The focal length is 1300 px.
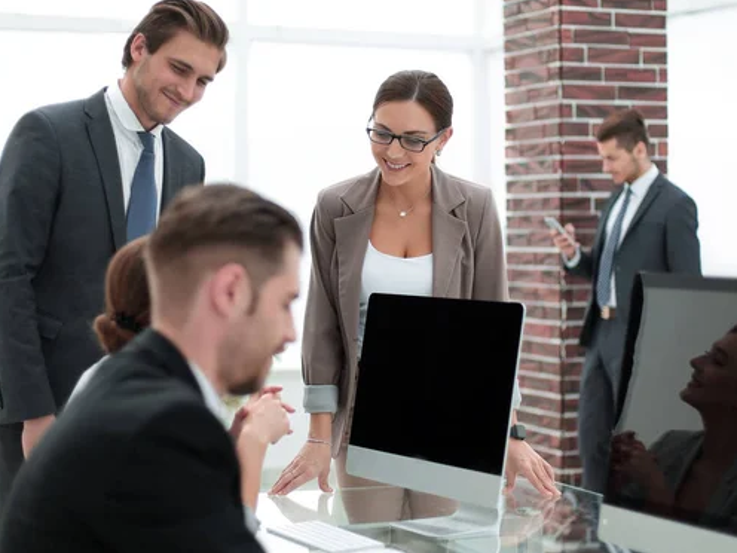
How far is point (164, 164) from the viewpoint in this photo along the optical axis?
9.92ft

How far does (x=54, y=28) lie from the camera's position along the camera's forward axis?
22.1 feet

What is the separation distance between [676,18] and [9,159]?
166 inches

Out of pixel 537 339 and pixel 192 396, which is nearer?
pixel 192 396

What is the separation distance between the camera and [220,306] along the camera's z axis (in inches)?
58.5

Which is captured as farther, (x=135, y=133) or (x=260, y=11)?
(x=260, y=11)

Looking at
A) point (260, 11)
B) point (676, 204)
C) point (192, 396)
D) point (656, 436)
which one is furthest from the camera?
point (260, 11)

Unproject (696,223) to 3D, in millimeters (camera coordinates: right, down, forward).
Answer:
(1362, -219, 5395)

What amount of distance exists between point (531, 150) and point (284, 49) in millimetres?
1966

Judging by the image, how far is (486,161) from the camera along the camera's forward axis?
25.7 ft

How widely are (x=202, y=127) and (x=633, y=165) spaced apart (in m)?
2.56

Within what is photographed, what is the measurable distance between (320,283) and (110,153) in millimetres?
560

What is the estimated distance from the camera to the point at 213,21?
2882mm

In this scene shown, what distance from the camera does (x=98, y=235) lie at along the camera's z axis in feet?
9.46

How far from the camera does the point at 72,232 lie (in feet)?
9.39

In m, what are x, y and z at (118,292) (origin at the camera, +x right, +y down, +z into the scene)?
(-0.39, 0.02, 2.00)

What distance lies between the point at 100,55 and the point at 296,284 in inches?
220

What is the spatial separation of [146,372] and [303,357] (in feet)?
5.05

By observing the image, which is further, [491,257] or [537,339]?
[537,339]

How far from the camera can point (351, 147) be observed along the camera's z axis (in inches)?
294

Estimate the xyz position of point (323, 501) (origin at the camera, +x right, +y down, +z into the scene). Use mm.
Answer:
(-105, 519, 2982)

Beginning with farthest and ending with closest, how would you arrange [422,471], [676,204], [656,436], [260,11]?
[260,11], [676,204], [422,471], [656,436]

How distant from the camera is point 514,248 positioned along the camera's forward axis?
6.06 metres
